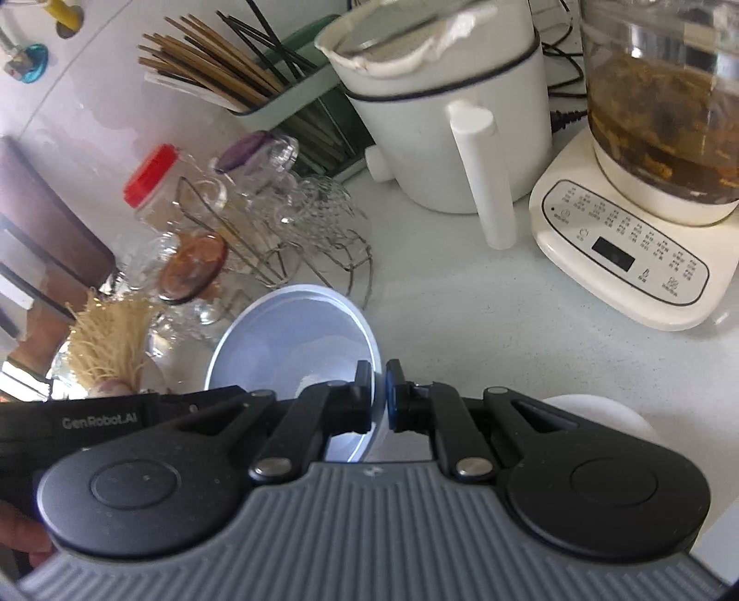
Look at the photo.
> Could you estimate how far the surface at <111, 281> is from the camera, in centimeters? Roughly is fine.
~39 cm
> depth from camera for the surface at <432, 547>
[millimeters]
~37 mm
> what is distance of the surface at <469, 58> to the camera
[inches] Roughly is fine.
~7 in
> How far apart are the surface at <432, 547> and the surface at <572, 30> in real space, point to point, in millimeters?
~702 mm
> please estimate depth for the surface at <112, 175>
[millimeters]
~358 mm
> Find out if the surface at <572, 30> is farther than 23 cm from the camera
yes
